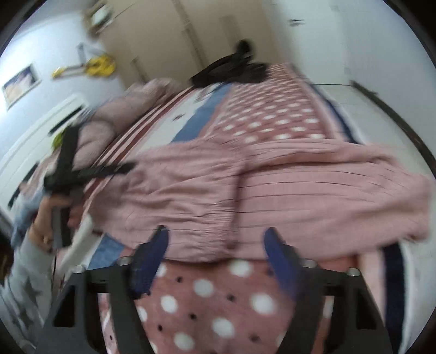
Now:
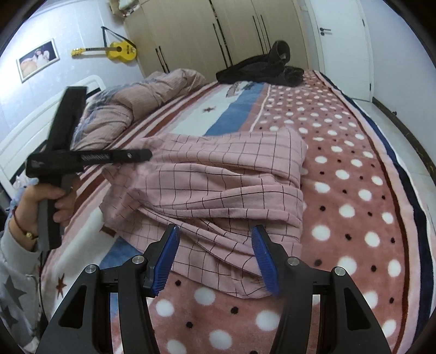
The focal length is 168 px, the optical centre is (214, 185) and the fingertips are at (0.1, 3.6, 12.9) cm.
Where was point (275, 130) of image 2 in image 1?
[230, 128]
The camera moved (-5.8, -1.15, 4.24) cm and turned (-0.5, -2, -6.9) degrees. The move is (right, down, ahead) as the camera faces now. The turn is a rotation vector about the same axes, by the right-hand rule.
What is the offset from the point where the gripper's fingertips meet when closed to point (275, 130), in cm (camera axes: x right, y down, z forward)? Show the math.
Match in image 1: (230, 128)
Lens distortion: too large to triangulate
Depth by eye ≈ 29.8 cm
Right of the camera ≈ 11.9 cm
Down from the camera ≈ -10.7 cm
Offset = (right, down, depth) - fingertips = (11.9, -10.7, 29.8) - (0.1, 3.6, 12.9) = (11.8, -14.3, 16.9) cm
Between the fingers? no
